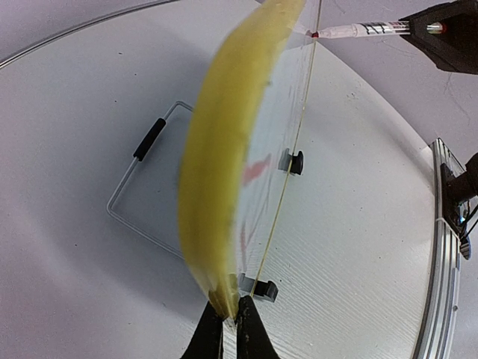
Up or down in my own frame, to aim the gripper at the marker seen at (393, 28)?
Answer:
up
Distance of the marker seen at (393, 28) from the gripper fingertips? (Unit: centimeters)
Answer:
20.3
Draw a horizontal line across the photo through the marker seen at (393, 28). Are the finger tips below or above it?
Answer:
below
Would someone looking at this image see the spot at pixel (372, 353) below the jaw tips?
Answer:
yes
